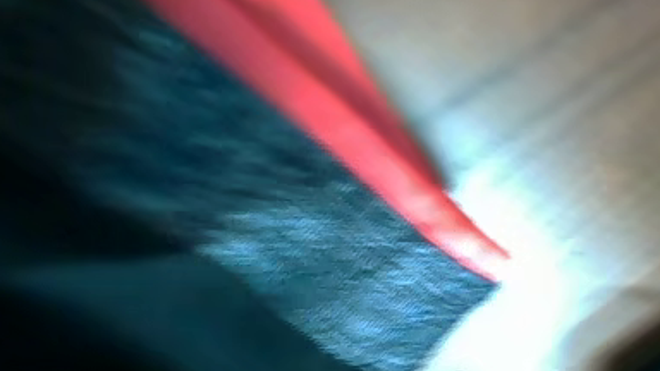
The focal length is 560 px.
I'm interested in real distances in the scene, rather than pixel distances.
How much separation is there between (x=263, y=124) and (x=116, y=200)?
4.5cm

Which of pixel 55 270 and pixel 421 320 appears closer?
pixel 55 270

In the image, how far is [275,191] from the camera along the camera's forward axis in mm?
163

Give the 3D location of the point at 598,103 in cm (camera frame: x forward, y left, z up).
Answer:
(16.9, -8.4, 2.6)

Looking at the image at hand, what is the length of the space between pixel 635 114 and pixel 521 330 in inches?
3.39

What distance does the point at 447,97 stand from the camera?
16.2 centimetres

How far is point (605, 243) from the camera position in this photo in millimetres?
189

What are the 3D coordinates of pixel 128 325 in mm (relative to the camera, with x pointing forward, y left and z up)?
(171, 60, -42)

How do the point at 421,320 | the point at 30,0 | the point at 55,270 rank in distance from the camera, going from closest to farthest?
the point at 30,0 → the point at 55,270 → the point at 421,320

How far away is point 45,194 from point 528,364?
17.4 cm

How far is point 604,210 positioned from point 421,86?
0.265 feet

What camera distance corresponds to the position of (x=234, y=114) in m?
0.153

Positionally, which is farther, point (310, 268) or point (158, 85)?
point (310, 268)

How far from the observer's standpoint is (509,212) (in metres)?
0.180

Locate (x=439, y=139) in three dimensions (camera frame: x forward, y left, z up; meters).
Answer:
(0.167, -0.033, 0.014)

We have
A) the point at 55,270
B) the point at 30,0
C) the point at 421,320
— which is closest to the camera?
the point at 30,0

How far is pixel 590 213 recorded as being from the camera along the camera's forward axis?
18.4 centimetres

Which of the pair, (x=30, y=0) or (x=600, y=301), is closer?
(x=30, y=0)

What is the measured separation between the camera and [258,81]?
15.1 cm

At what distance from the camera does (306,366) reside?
188 millimetres

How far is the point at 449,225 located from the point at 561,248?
44 millimetres

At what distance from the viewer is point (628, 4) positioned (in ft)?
0.518

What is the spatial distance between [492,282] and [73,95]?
13.9cm
